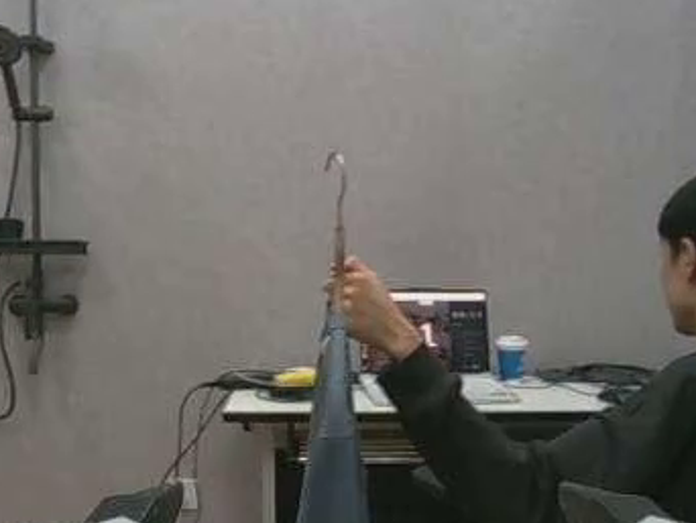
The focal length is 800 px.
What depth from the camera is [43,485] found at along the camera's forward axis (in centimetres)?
225.0

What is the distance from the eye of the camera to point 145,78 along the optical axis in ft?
7.383

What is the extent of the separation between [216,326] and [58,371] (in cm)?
47.2

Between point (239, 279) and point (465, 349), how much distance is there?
0.662m

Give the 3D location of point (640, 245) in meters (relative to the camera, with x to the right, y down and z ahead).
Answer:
(0.838, -0.045, 2.310)

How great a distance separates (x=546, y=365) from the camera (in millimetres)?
2304

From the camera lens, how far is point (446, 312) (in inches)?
83.46

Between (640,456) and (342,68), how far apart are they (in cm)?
154.9

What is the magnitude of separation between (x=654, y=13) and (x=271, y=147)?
1.142 m

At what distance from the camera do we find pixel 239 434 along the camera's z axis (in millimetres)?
2257

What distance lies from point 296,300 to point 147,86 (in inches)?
28.57

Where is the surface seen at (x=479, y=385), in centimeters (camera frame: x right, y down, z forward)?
(32.4, 30.8, 196.4)

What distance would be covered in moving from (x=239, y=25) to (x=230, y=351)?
911 millimetres

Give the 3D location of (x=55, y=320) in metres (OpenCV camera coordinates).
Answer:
(-0.829, 0.168, 2.246)

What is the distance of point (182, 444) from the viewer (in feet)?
7.412

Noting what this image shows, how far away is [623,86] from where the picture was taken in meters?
2.304

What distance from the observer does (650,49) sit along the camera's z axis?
2306 millimetres

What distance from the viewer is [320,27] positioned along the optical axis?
2.267m
